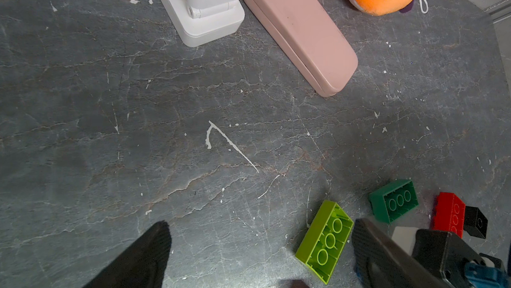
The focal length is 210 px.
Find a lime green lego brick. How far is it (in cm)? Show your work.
Pixel: (322, 244)
Edges: (307, 232), (343, 248)
Apparent size = √((343 − 307)² + (248 − 232)²) = 39 px
True size ≈ 4.0 cm
Depth = focal length × true size / apparent size = 210 × 4.0 / 39 = 21.5 cm
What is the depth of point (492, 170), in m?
0.425
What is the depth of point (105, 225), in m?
0.157
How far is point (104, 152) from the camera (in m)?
0.165
